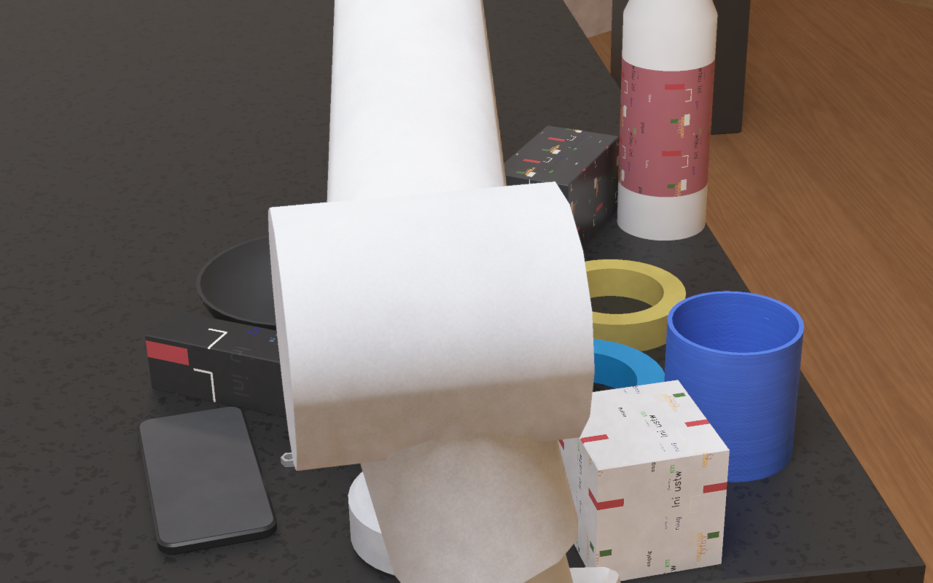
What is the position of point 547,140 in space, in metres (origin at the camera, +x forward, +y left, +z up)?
(1.315, -0.070, 0.129)

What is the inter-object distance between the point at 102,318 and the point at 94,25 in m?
0.78

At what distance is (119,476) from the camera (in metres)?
0.99

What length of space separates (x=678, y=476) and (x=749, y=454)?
0.12 metres

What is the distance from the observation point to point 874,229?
11.054 feet

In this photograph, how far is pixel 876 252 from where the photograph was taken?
326.5cm

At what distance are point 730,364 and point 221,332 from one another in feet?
1.18

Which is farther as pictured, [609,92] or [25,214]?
[609,92]

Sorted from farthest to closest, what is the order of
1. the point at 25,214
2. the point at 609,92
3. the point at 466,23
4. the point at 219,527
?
the point at 609,92 > the point at 25,214 > the point at 219,527 > the point at 466,23

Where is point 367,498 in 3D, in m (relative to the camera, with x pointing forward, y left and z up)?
(0.908, 0.058, -0.122)

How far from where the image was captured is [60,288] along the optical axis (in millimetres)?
1238

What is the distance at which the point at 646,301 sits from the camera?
3.929ft

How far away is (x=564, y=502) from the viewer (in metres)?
0.43

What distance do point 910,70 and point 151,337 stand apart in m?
3.60

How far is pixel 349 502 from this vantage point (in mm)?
910

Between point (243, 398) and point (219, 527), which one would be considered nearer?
point (219, 527)

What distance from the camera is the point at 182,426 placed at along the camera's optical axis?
1.03m

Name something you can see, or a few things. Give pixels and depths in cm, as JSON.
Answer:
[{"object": "box", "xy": [647, 482], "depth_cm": 86.2}]
